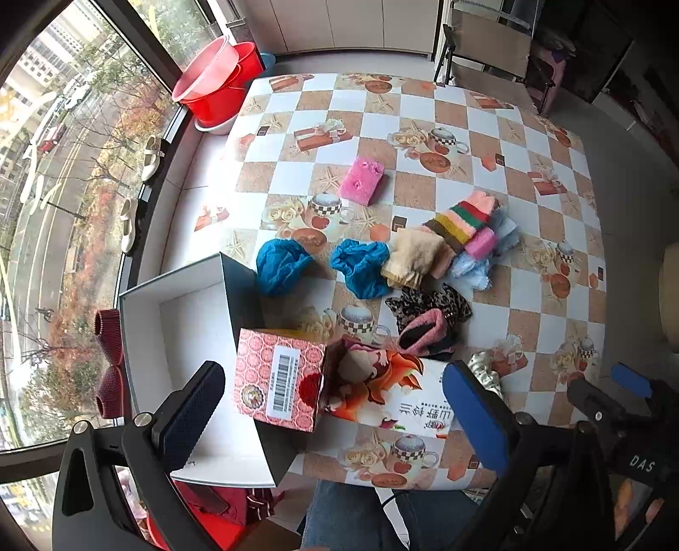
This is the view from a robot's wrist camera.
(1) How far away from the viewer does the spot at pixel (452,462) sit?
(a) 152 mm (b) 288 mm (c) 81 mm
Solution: b
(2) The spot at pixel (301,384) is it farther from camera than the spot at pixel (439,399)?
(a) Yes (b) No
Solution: b
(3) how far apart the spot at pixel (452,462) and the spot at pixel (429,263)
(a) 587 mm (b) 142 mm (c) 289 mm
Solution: c
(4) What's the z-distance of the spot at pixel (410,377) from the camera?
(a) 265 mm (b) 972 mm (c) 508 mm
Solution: a
